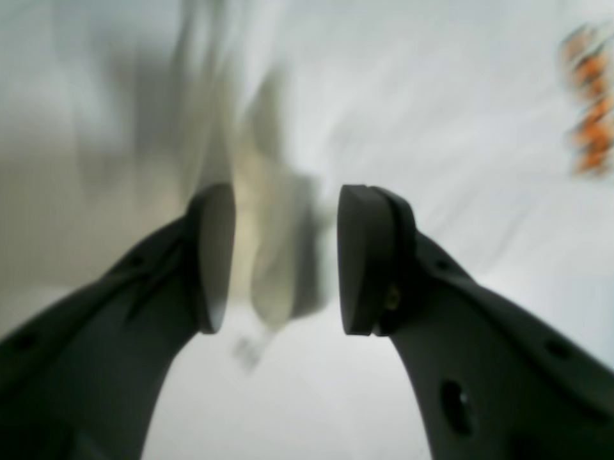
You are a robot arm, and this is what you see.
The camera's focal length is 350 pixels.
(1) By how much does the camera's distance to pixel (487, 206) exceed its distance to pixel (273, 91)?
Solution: Roughly 6.3 cm.
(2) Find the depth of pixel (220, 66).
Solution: Approximately 13.9 cm.
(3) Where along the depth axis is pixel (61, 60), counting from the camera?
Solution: That's 11.3 cm.
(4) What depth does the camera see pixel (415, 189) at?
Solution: Approximately 18.5 cm.
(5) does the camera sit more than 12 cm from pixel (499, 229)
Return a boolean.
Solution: true
